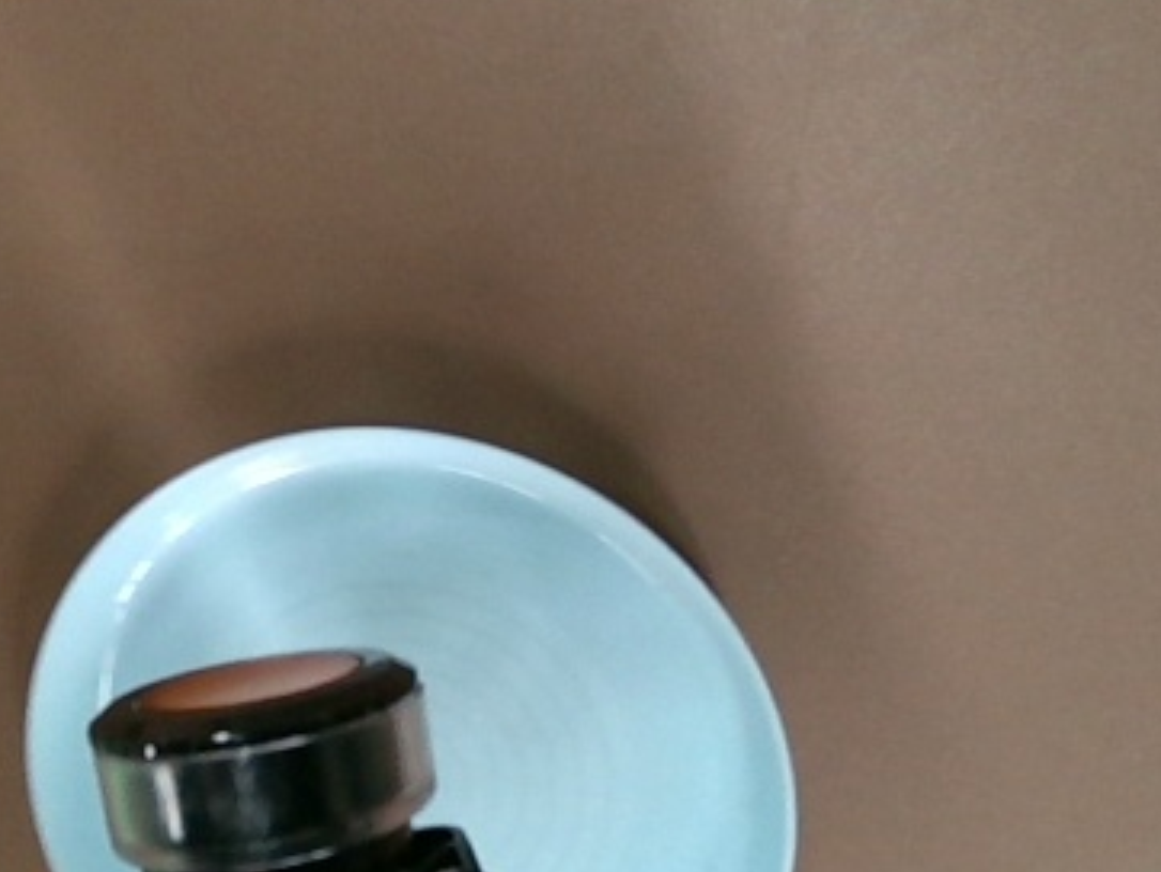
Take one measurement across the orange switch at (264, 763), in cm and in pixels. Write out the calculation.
True size ≈ 3.6 cm
Edges: (100, 796), (427, 731)
Apparent size = sqrt((427 - 100)^2 + (796 - 731)^2) = 333 px
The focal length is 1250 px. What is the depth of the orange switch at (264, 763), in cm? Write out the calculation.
Distance from the camera = focal length * true size / apparent size = 1250 * 3.6 / 333 = 13.5 cm
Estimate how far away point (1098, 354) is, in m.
0.251
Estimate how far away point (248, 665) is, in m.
0.152
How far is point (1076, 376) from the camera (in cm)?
25.3
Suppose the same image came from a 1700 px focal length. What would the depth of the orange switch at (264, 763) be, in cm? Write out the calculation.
Distance from the camera = focal length * true size / apparent size = 1700 * 3.6 / 333 = 18.4 cm
